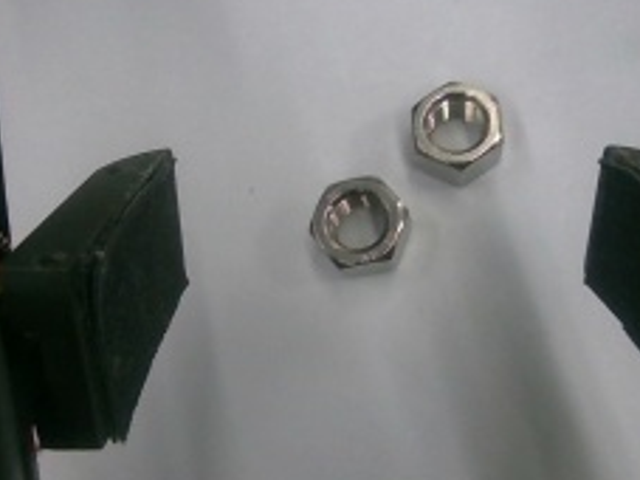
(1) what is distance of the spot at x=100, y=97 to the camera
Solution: ~17.8 centimeters
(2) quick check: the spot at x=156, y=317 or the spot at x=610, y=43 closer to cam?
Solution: the spot at x=156, y=317
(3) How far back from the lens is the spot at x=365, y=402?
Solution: ~14.1 centimeters
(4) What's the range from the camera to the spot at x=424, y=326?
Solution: ~14.2 centimeters
